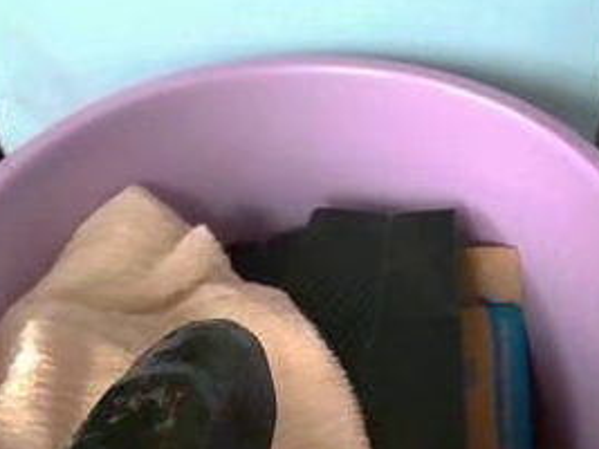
If I'm looking through this camera, how far away is the black garment near column 386, row 346 in cm? A rough figure will do. Return JSON.
=> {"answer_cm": 44}
How far is the point at column 268, row 189 from where the picture was taken in cm? A rough figure will do. Return JSON.
=> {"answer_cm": 51}
How far does the point at column 535, row 259 lie from the point of view of this shot in cm? A rough figure will do. Return JSON.
=> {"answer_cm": 47}
how far away is the point at column 70, row 12 from the black garment near column 386, row 346
(in cm) A rough figure will do. Return JSON.
=> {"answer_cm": 24}
Where along the depth axis is the point at column 70, row 12, counting from the camera in cm? A rough figure will do. Return JSON.
=> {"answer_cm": 50}
Report the depth value at the point at column 425, row 232. (in cm) A rough figure will do. Return JSON.
=> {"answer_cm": 48}
Distance of the point at column 449, row 59 from the lens in cm? A rough figure will do. Return JSON.
=> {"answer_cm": 50}
